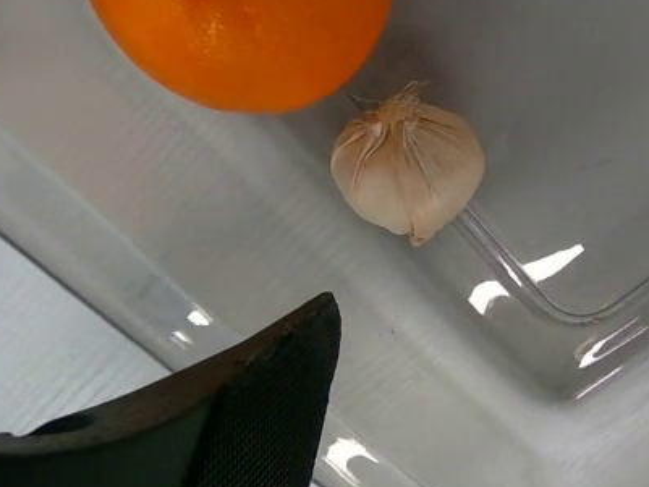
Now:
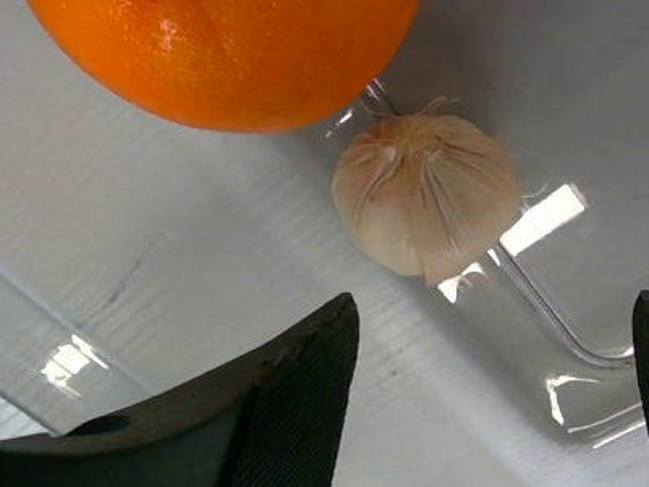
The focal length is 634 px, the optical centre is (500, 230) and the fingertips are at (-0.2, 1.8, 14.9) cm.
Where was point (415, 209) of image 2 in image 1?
[401, 169]
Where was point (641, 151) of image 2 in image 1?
[582, 123]
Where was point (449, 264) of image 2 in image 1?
[432, 214]
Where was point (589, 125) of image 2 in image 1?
[537, 104]
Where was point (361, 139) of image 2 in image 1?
[352, 124]
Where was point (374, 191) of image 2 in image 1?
[366, 160]
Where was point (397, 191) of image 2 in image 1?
[385, 158]
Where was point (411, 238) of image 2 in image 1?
[399, 193]
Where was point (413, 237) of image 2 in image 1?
[401, 192]
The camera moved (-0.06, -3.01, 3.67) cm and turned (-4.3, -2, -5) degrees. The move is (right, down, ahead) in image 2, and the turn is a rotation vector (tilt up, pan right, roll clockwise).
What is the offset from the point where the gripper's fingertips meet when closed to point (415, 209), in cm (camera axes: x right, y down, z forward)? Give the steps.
Same point in image 1: (401, 169)
Lens distortion: small
Corrected for the turn = (401, 169) rotated by (4.3, 2, 5) degrees = (430, 113)
Shift in y = 113 - 209 = -96 px
Pixels from centre = 113 - 230 = -117 px
Depth = (focal length * move down - pixels from centre * move ahead) / shift = (634 * (-3.01) - (-117) * 3.67) / (-96) = (-1908.34 - (-429.39)) / (-96) = -1478.95 / (-96) = 15.4 cm
Right of the camera = (x - centre x) * depth / focal length = (415 - 500) * 15.4 / 634 = -2.1 cm
Down from the camera = (y - centre y) * depth / focal length = (209 - 230) * 15.4 / 634 = -0.5 cm
Offset = (right, down, depth) - fingertips = (-2.1, -0.5, 15.4) - (-0.2, 1.8, 14.9) = (-1.9, -2.3, 0.5) cm
Between the fingers? no
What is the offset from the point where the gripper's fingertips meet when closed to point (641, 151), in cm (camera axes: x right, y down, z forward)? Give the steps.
Same point in image 1: (582, 123)
Lens distortion: small
Corrected for the turn = (582, 123) rotated by (4.3, 2, 5) degrees = (617, 81)
Shift in y = 81 - 151 = -70 px
Pixels from centre = 81 - 230 = -149 px
Depth = (focal length * move down - pixels from centre * move ahead) / shift = (634 * (-3.01) - (-149) * 3.67) / (-70) = (-1908.34 - (-546.83)) / (-70) = -1361.51 / (-70) = 19.5 cm
Right of the camera = (x - centre x) * depth / focal length = (641 - 500) * 19.5 / 634 = 4.3 cm
Down from the camera = (y - centre y) * depth / focal length = (151 - 230) * 19.5 / 634 = -2.4 cm
Offset = (right, down, depth) - fingertips = (4.3, -2.4, 19.5) - (-0.2, 1.8, 14.9) = (4.5, -4.2, 4.6) cm
Between the fingers? no
